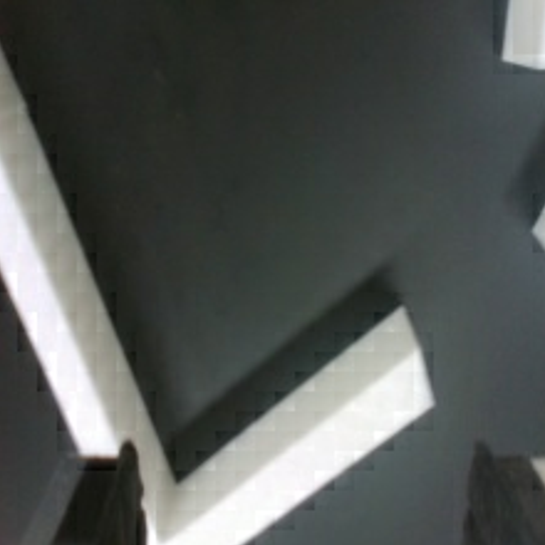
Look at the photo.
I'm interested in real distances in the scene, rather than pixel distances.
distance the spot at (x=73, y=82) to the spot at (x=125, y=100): 2.6 centimetres
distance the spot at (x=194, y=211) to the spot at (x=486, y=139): 15.2 centimetres
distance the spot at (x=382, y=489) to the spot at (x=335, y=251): 9.5 centimetres
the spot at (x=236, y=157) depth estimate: 20.3 centimetres
